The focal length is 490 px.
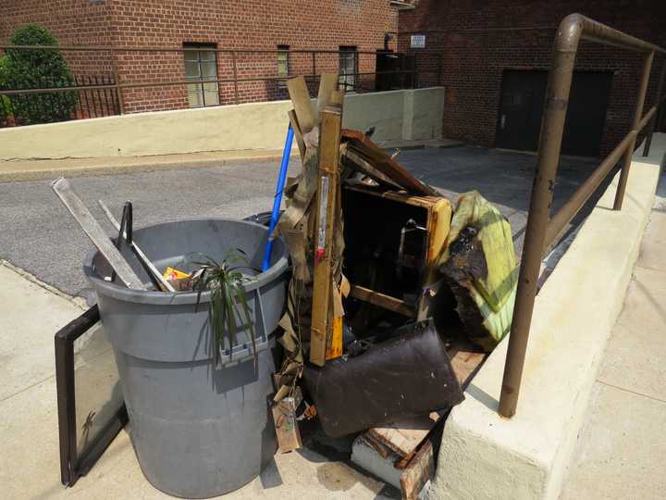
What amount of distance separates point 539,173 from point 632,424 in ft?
5.93

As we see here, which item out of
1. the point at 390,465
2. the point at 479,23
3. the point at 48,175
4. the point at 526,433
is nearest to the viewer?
the point at 526,433

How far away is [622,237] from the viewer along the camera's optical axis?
3654 millimetres

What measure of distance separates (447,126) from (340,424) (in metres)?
15.3

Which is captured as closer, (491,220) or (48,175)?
(491,220)

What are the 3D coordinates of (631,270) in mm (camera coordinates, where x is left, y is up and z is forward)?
(-2441, -170, 4035)

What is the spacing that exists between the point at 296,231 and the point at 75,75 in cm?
1087

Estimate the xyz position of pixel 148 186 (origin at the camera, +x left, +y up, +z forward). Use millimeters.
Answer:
(2858, 981, 7637)

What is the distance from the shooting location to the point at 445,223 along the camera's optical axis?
95.3 inches

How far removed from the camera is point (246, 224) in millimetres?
2570

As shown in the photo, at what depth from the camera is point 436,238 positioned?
7.88ft

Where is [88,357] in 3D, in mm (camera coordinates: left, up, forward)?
(1164, -513, 2346)

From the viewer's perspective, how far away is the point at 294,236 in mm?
2025

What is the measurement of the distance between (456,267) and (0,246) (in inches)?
190

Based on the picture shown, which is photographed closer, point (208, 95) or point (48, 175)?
point (48, 175)

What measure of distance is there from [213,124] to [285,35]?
15.1 feet

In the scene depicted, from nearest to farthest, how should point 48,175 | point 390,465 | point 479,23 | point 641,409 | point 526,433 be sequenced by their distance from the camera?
1. point 526,433
2. point 390,465
3. point 641,409
4. point 48,175
5. point 479,23

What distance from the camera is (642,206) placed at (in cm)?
450

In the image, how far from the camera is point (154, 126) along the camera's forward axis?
30.7 ft

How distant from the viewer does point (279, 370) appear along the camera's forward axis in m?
2.26

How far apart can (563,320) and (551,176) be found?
4.04 feet

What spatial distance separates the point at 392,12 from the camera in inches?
675
